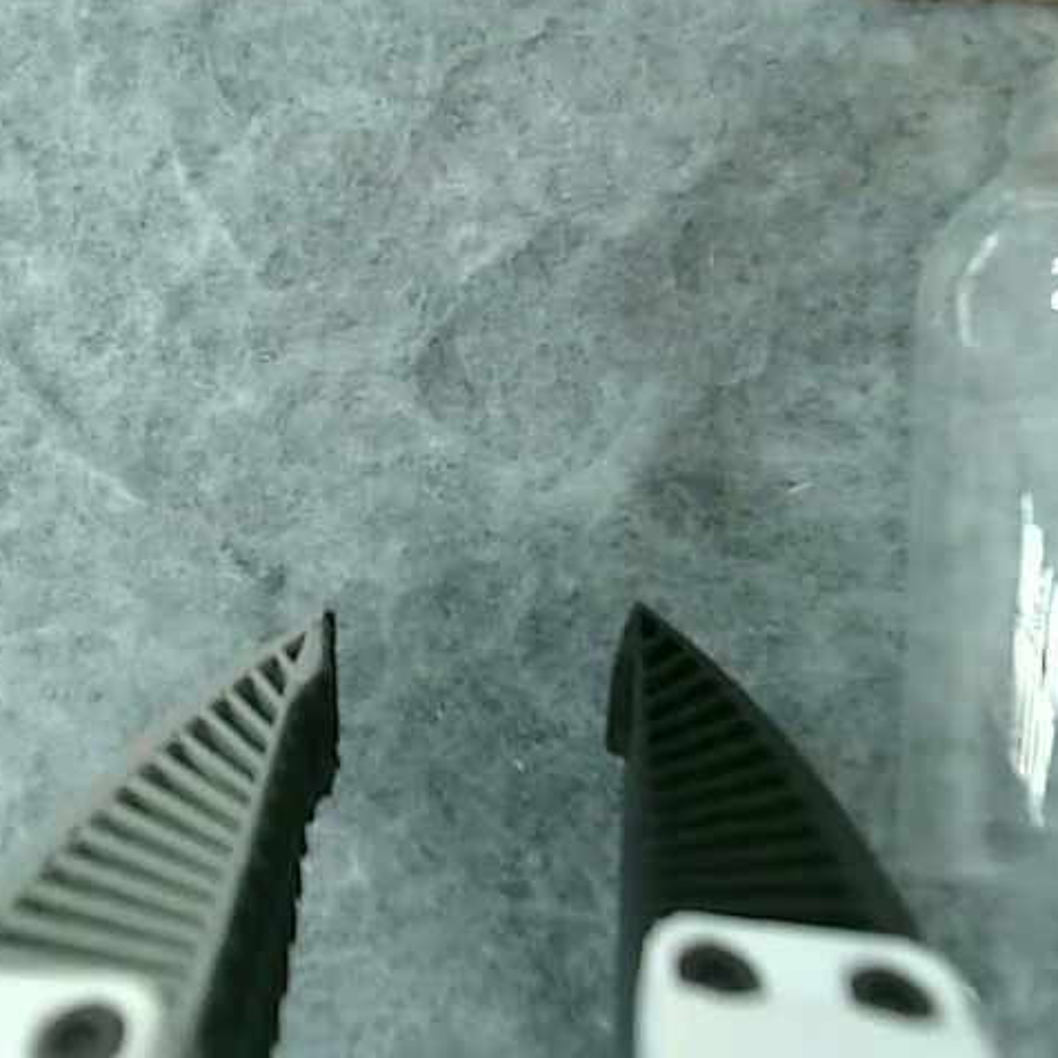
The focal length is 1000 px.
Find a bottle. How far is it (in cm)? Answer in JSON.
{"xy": [1032, 656], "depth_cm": 13.1}
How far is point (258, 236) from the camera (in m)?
0.161
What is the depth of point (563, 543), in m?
0.146
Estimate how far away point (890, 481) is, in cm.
14.2
